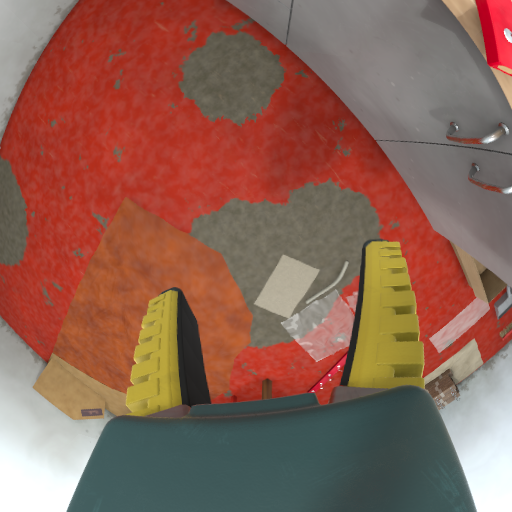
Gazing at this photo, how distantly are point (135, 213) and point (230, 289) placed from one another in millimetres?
576

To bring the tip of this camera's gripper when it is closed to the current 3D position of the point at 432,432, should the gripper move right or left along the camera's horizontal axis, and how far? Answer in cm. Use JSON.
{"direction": "right", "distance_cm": 2.0}

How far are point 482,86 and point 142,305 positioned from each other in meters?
1.535

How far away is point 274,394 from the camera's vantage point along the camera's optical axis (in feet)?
5.194

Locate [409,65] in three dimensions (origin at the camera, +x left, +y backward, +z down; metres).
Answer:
(-0.262, -0.311, -0.326)

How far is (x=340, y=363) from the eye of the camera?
55.45 inches

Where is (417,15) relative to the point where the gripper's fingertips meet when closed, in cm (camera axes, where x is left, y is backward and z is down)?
(-20.5, -5.5, -33.7)

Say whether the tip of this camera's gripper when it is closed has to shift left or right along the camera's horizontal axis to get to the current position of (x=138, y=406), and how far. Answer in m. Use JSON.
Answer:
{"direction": "left", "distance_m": 0.047}

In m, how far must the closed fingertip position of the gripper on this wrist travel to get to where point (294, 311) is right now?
1.189

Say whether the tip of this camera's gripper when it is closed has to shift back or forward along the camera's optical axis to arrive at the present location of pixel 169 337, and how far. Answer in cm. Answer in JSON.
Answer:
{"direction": "back", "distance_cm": 4.0}

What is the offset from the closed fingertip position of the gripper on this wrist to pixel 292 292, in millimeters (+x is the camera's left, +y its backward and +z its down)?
(-165, -1097, 156)

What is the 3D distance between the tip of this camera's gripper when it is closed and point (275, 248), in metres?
1.015

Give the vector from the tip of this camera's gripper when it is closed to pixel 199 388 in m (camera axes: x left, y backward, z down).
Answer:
(0.031, 0.051, 0.032)

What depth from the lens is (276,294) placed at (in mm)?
1244

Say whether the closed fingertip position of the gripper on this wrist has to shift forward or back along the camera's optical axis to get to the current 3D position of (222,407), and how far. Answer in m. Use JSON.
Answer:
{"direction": "back", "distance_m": 0.084}

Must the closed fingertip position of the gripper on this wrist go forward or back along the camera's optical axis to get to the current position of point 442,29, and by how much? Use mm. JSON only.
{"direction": "forward", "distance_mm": 42}

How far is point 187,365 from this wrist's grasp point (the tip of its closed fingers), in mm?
66

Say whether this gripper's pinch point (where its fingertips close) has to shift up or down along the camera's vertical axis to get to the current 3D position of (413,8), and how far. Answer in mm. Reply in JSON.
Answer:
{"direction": "up", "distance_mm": 342}

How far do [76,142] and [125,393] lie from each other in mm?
1825

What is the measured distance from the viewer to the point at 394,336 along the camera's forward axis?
6.6 cm
